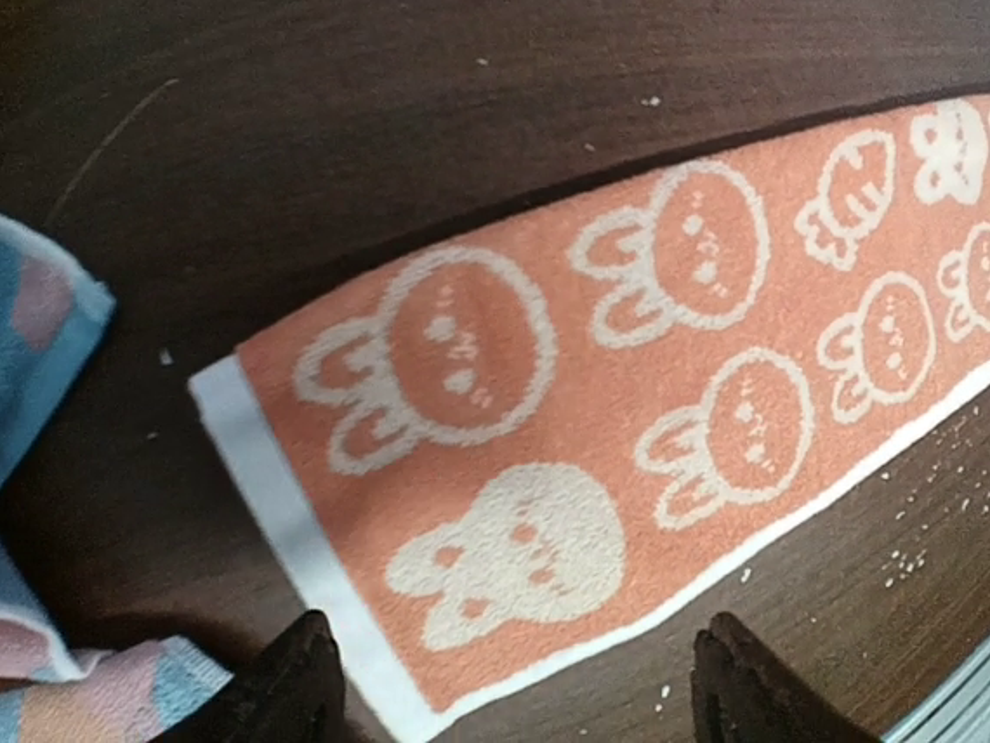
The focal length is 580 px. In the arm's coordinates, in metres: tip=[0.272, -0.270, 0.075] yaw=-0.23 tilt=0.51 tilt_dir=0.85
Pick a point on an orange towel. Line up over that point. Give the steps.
Orange towel: at (499, 452)
Going straight down, the gripper lands at: (462, 545)
Offset right in the picture: about 0.009 m
Offset up in the picture: about 0.026 m
Picture right, in the arm's axes = (cos(yaw), sin(yaw)) = (cos(-0.23), sin(-0.23)) = (0.974, -0.228)
Picture up, in the arm's axes = (-sin(yaw), cos(yaw)) = (0.228, 0.974)
Move = offset right * picture right + offset up * picture up = 0.009 * (0.974, -0.228) + 0.026 * (0.228, 0.974) = (0.015, 0.023) m
New position = tip + move = (0.272, -0.270) + (0.015, 0.023) = (0.287, -0.247) m
Distance to move = sqrt(0.015^2 + 0.023^2) = 0.027 m
Lined up already (within 0.02 m)? 0.027 >= 0.02, so no
